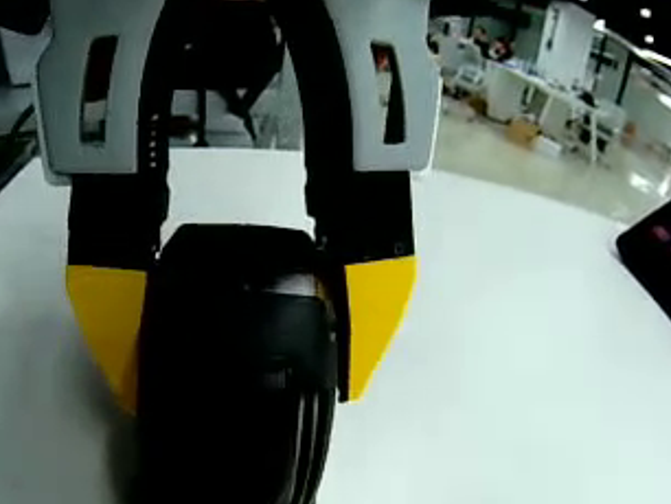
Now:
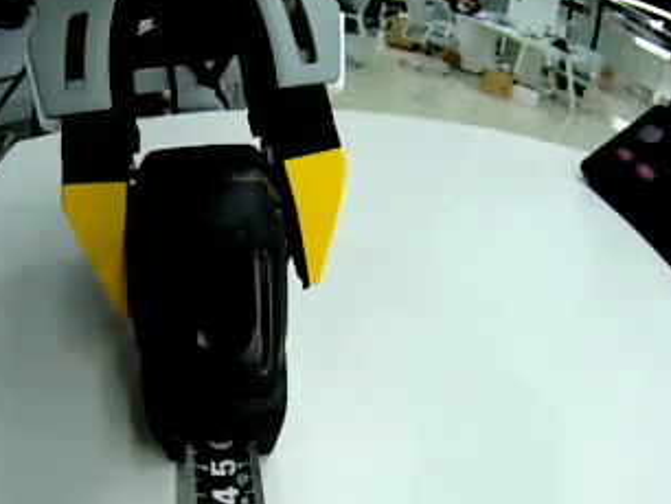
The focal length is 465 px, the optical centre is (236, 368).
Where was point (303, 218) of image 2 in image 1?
[350, 324]
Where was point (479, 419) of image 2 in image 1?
out of view
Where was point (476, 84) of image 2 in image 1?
[501, 132]
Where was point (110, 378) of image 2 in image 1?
[111, 463]
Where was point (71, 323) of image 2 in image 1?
[71, 388]
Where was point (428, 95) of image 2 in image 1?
[453, 141]
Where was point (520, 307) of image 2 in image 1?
[554, 412]
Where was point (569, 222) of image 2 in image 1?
[604, 308]
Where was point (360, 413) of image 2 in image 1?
out of view
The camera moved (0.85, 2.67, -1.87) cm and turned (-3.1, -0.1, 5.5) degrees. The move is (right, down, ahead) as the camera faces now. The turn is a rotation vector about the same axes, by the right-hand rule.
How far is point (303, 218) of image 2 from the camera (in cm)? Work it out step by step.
Same point in image 1: (350, 324)
Lens distortion: too large to triangulate
Depth by eye ≈ 14.4 cm
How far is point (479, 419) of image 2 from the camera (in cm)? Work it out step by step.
Same point in image 1: out of view, so can't triangulate
Depth by eye ≈ 16.2 cm
